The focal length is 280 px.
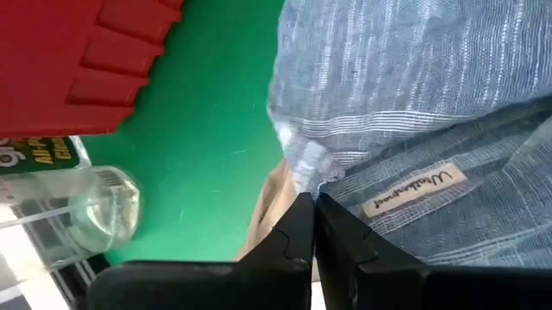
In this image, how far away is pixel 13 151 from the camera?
252 millimetres

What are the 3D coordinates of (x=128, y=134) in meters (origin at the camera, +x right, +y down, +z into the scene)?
(-0.151, -0.023, 0.280)

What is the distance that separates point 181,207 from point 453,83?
0.229 m

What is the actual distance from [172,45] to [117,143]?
0.120 metres

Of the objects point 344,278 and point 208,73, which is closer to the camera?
point 344,278

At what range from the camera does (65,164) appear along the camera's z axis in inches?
11.12

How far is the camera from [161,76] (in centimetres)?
25.4

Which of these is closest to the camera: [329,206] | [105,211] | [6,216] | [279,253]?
[279,253]

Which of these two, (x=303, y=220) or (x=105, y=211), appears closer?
(x=303, y=220)

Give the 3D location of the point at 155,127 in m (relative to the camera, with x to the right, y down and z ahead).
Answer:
(-0.116, -0.029, 0.263)

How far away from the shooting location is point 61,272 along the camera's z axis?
1.022 feet

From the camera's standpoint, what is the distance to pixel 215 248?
244 millimetres

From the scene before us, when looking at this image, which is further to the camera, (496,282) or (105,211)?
(105,211)

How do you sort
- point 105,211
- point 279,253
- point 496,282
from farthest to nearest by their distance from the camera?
point 105,211 → point 279,253 → point 496,282

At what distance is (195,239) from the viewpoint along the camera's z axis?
253 mm

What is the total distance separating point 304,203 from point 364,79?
74 mm

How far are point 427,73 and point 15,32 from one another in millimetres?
220

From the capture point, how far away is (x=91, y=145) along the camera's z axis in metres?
0.305

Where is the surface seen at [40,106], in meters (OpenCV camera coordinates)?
(-0.169, -0.037, 0.195)

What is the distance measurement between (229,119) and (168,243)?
138mm

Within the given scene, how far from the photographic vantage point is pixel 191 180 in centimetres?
24.9

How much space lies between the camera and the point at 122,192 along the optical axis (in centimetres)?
26.3

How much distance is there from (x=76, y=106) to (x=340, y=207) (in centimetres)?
22.5
